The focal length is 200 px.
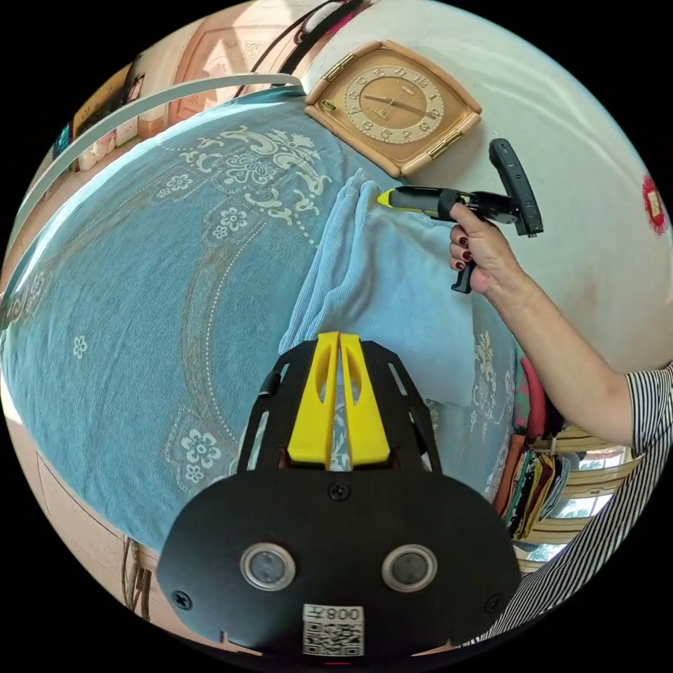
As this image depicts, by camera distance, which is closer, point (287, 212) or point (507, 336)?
point (287, 212)

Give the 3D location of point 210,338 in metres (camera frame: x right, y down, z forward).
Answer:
(-0.196, -0.004, 0.259)

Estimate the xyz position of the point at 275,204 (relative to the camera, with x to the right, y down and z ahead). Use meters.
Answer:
(-0.139, -0.293, 0.349)

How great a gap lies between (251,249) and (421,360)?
0.430 m

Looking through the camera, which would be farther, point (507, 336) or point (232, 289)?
point (507, 336)

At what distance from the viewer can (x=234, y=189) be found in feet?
0.990

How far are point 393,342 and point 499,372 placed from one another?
92.1 cm

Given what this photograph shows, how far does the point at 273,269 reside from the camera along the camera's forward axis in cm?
33.0

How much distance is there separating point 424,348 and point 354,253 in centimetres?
27.3

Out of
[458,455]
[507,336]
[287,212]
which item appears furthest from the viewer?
[507,336]

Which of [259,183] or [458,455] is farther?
[458,455]

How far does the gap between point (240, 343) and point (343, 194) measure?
1.426ft

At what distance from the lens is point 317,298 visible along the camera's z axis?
0.328m

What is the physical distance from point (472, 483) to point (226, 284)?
1.075m

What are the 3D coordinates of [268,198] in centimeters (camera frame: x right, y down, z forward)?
(-15.4, -30.6, 34.2)

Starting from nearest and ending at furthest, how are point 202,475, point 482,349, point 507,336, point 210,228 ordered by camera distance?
point 202,475 < point 210,228 < point 482,349 < point 507,336

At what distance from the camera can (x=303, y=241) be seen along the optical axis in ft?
1.213

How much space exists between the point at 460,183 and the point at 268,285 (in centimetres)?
102.7

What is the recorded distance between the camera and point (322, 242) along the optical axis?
0.385 m

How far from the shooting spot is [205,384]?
24.4 centimetres

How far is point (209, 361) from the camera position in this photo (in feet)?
0.830

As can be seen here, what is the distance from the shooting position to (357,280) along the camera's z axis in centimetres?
38.0

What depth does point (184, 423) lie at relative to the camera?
0.214 meters
